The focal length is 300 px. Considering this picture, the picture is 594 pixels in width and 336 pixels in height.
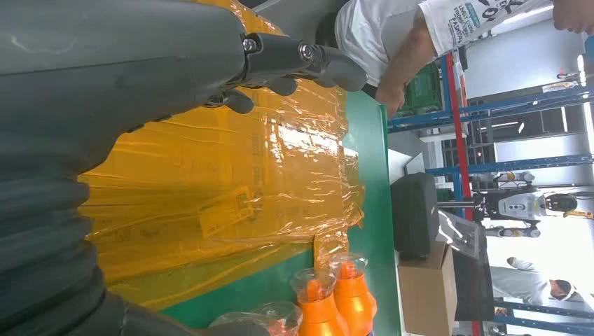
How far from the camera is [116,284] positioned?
21.8cm

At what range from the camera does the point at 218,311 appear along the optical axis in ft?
1.001
